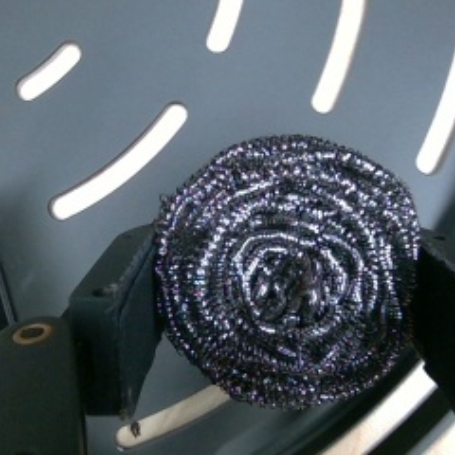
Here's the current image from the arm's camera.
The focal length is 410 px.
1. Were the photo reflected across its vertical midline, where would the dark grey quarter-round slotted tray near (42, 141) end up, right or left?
right
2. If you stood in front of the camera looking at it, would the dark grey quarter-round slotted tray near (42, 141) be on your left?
no
